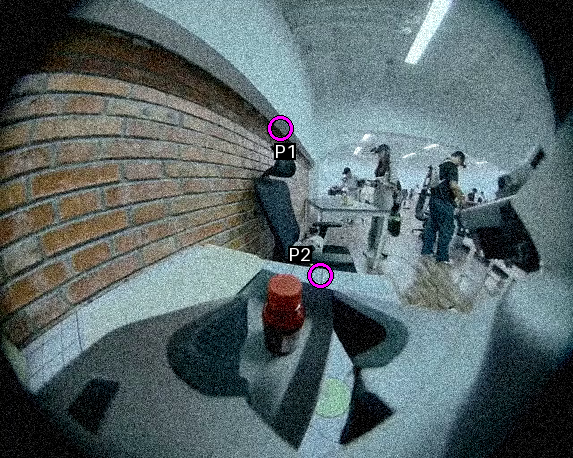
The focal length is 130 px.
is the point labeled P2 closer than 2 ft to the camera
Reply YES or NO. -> YES
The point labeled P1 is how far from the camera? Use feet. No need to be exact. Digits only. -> 3
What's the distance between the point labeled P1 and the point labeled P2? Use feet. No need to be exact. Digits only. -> 4
